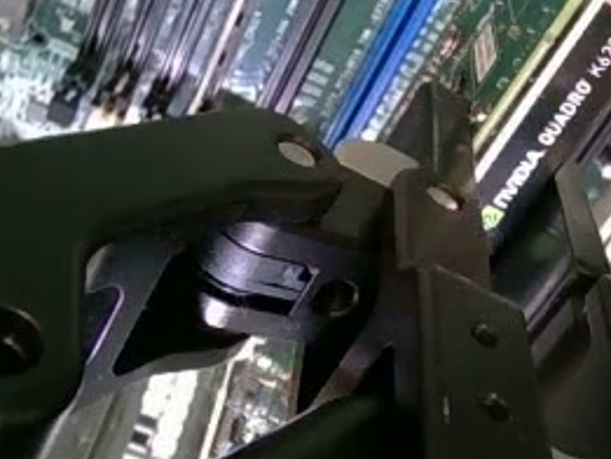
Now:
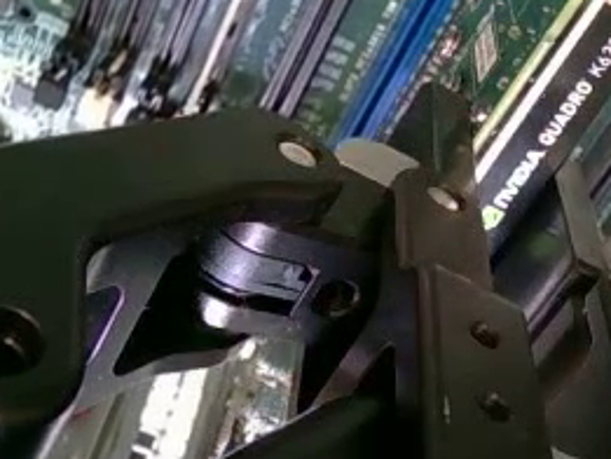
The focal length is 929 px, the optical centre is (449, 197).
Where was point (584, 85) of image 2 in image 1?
moved
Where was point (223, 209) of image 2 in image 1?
on the gripper
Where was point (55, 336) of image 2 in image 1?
on the gripper
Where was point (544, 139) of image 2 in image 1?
moved
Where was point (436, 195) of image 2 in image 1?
on the gripper
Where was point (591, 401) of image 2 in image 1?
on the gripper
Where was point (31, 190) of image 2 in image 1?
on the gripper
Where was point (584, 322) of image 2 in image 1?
on the gripper
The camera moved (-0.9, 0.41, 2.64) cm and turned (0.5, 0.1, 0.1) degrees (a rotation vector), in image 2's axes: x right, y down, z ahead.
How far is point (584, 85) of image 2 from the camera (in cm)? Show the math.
In image 1: it moved, so can't triangulate
Estimated depth ≈ 13.4 cm
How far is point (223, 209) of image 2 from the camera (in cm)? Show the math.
In image 1: it moves with the camera, so can't triangulate
Estimated depth ≈ 9.7 cm
